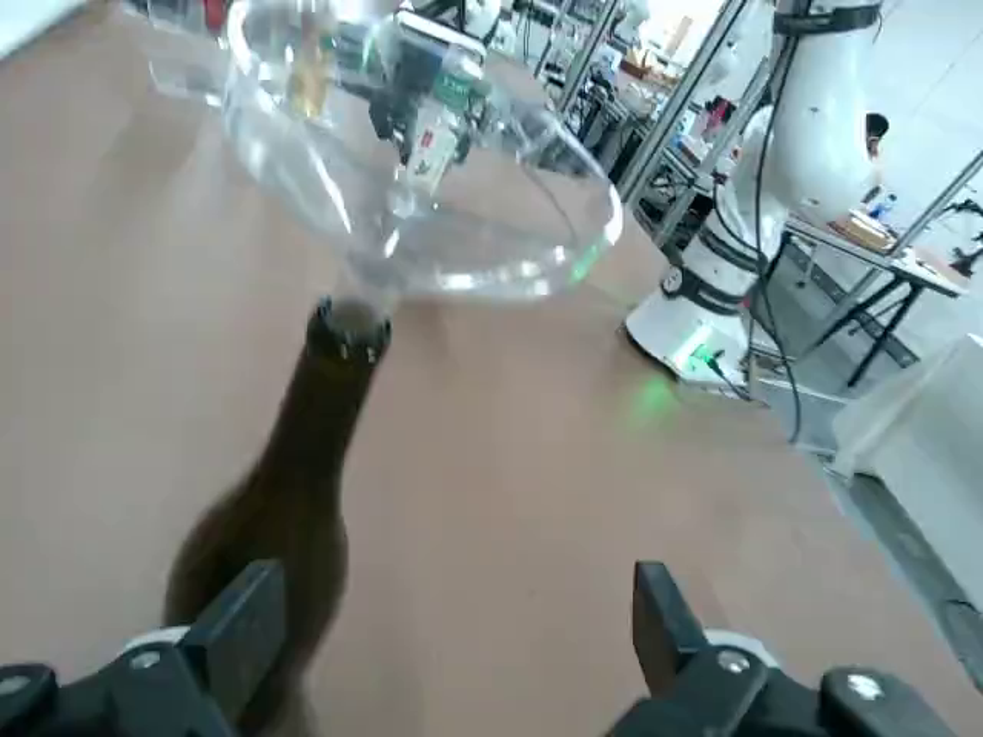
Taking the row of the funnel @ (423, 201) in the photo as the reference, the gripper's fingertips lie below it.
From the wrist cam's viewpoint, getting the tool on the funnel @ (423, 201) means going up.
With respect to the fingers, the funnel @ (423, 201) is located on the left.
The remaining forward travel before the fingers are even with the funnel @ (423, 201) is 45 millimetres.
